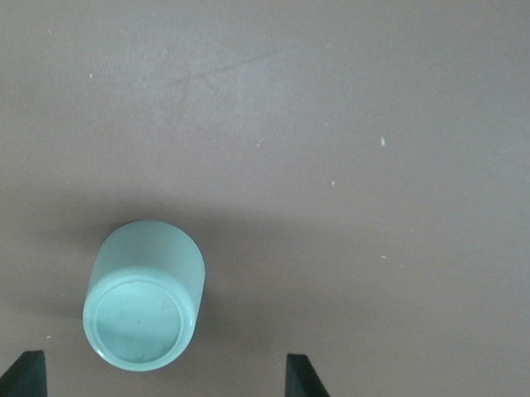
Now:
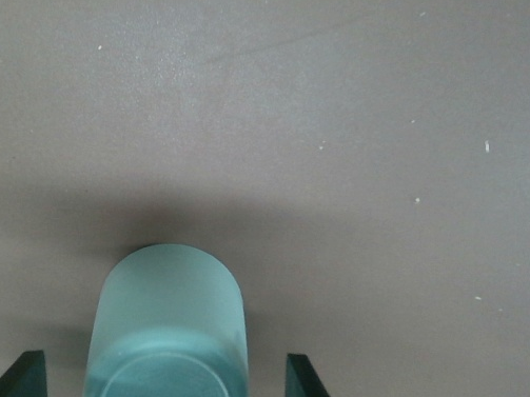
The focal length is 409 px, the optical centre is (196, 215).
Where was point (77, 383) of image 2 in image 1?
[79, 331]
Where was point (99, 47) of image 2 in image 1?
[90, 75]
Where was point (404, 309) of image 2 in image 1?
[328, 267]
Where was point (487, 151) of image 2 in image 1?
[383, 145]
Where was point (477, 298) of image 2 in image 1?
[384, 257]
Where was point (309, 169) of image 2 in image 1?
[250, 161]
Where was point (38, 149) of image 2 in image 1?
[46, 151]
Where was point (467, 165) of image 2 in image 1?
[369, 156]
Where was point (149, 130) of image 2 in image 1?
[129, 135]
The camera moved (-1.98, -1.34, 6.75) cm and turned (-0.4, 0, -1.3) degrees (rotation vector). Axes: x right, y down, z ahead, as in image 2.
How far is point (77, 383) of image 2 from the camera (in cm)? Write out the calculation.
Same point in image 1: (79, 331)
Lens distortion: small
With the camera's turn undone = (79, 331) rotated by (0.4, 0, 1.3) degrees = (77, 325)
Disparity in y = 325 - 383 = -58 px
Pixels from centre = 325 - 215 = 110 px
Depth = (focal length * move down - pixels from centre * move ahead) / disparity = (409 * (-1.34) - 110 * 6.75) / (-58) = (-548.06 - 742.5) / (-58) = -1290.56 / (-58) = 22.3 cm
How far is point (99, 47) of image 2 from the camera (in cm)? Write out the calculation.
Same point in image 1: (90, 75)
Lens distortion: small
With the camera's turn undone = (90, 75) rotated by (0.4, 0, 1.3) degrees = (93, 69)
Disparity in y = 69 - 47 = 22 px
Pixels from centre = 69 - 215 = -146 px
Depth = (focal length * move down - pixels from centre * move ahead) / disparity = (409 * (-1.34) - (-146) * 6.75) / 22 = (-548.06 - (-985.5)) / 22 = 437.44 / 22 = 19.9 cm
